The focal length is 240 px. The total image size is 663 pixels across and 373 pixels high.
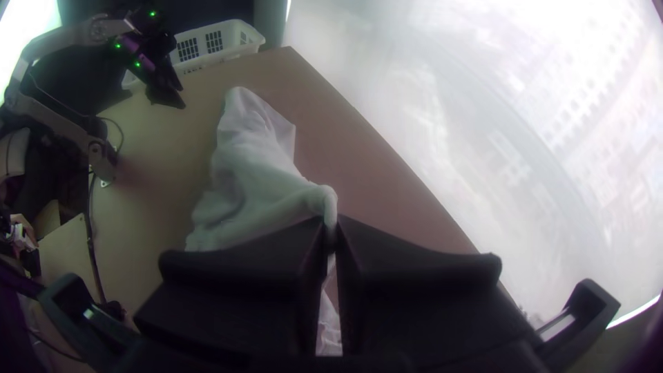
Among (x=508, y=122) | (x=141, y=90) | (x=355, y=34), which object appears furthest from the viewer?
(x=355, y=34)

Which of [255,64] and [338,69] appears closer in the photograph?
[255,64]

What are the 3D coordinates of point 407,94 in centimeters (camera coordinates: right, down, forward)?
(23.3, -19.5, 68.9)

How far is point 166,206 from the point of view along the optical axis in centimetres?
38.9

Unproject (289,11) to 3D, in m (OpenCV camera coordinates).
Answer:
(-0.230, -0.783, 1.076)

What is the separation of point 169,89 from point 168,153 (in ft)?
0.524

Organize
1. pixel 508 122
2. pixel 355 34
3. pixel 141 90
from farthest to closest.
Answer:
pixel 355 34, pixel 141 90, pixel 508 122

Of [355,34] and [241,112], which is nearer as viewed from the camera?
[241,112]

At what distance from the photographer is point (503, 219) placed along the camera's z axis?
1.728ft

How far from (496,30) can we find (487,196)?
0.440 meters

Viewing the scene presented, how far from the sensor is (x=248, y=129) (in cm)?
47.5

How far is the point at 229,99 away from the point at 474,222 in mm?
780

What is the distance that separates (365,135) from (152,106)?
0.616m

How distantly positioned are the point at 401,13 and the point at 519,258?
80.3 centimetres

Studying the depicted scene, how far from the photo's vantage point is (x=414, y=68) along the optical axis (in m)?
0.627

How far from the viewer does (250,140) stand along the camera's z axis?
0.448 m

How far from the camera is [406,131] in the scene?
2.459 ft

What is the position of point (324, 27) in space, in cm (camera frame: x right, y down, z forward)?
(-3.1, -55.1, 89.2)

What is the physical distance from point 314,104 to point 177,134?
373 millimetres

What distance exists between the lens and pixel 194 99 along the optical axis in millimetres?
574

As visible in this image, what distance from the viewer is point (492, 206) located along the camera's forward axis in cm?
55.4

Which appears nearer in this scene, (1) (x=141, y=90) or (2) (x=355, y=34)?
(1) (x=141, y=90)

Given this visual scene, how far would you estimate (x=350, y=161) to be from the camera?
0.540 metres
